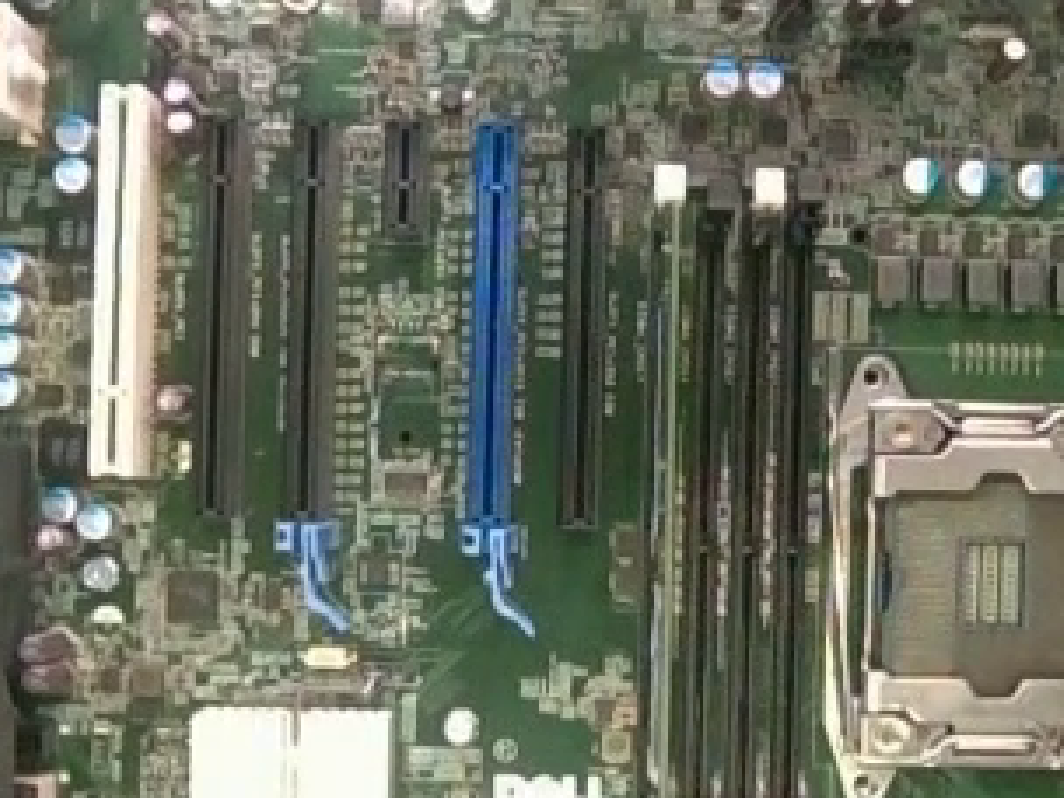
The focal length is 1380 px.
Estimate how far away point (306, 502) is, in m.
0.32
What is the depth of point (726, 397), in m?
0.32
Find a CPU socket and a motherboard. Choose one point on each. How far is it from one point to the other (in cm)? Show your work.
CPU socket: at (999, 607), depth ≈ 32.2 cm
Motherboard: at (701, 453), depth ≈ 32.1 cm
Offset in the image plane ≈ 7.8 cm
Depth offset = 32.2 - 32.1 = 0.1 cm
Straight-line distance = √(offset in the image plane² + depth offset²) = √(7.8² + 0.1²) = 7.8 cm
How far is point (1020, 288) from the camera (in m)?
0.32
